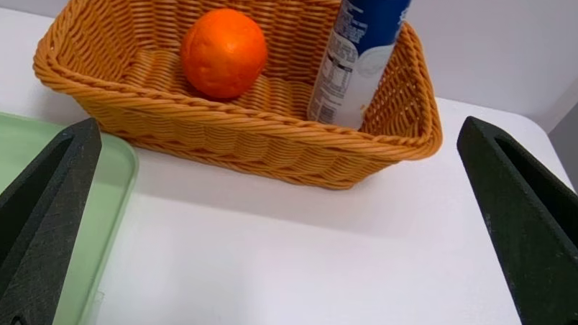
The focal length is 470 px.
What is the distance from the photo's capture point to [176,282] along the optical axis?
0.309 meters

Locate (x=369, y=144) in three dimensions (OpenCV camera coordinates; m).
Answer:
(0.052, -0.012, 0.317)

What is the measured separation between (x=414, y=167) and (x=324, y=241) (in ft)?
0.433

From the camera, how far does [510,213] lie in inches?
3.98

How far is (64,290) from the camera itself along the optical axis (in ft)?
0.928

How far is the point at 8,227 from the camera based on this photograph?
8.0 cm

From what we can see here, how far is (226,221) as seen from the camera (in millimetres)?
352

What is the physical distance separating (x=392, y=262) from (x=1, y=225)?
1.053ft

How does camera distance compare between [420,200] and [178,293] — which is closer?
[178,293]

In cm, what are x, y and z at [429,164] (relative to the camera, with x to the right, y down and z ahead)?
(13.0, 0.1, 45.3)

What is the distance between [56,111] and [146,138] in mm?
94

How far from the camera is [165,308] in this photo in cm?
29.6

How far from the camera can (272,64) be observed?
46.7 cm

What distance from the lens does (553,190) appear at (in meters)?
0.098

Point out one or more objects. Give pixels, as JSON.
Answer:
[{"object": "tan basket", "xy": [234, 139]}]

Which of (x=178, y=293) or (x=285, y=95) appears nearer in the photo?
(x=178, y=293)

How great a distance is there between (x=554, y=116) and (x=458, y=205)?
8.96 inches

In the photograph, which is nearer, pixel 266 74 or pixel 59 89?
pixel 59 89
